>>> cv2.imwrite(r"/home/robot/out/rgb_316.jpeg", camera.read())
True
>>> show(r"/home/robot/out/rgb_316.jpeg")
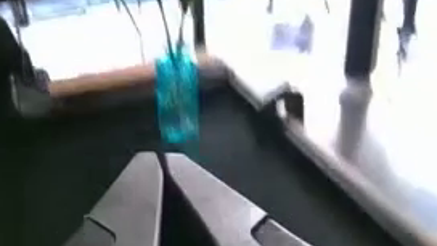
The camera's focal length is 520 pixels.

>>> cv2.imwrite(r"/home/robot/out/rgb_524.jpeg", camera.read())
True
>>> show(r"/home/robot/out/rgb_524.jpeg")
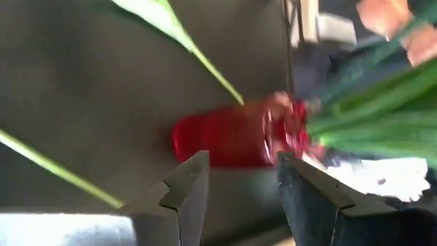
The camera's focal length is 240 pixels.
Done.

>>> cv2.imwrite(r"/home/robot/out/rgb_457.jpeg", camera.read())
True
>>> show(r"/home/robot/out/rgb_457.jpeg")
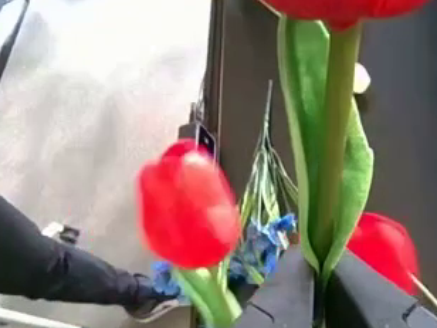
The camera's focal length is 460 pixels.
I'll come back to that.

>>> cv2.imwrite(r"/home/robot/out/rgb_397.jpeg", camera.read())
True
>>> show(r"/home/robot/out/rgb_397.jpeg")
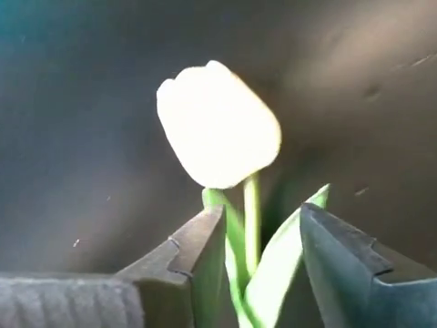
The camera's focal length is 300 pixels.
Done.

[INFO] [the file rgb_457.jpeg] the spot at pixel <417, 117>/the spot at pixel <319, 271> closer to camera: the spot at pixel <319, 271>
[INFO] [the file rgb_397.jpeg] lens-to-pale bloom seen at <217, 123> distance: 0.11 m
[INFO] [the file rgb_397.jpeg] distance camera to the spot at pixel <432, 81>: 0.12 m
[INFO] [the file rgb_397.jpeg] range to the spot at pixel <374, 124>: 0.13 m
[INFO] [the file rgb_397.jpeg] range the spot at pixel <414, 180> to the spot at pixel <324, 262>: 0.09 m
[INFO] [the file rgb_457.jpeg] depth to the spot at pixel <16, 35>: 2.67 m
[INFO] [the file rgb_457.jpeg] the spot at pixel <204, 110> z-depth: 0.61 m
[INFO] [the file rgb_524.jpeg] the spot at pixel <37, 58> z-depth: 0.17 m
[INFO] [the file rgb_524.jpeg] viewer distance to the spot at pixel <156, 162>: 0.22 m
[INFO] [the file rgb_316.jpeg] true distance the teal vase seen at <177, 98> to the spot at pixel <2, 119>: 0.27 m
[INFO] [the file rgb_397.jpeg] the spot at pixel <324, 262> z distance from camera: 0.08 m
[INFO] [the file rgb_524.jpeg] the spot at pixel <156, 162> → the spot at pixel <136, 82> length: 0.07 m
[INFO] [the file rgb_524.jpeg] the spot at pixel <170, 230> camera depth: 0.05 m
